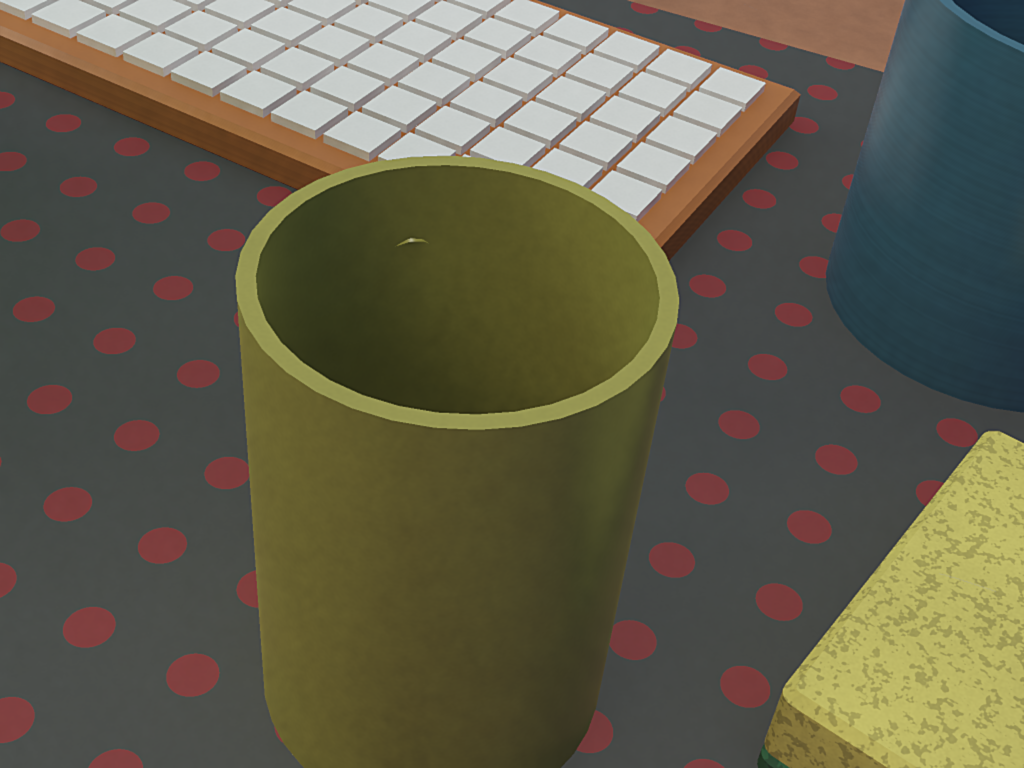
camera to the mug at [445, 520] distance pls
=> It's 197 millimetres away.
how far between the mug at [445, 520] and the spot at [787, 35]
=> I get 2361 millimetres.
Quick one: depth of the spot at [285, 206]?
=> About 219 millimetres.
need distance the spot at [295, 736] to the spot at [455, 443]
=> 94 millimetres or so.
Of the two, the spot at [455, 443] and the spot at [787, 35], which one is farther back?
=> It's the spot at [787, 35].
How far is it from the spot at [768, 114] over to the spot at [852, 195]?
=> It's about 70 millimetres.
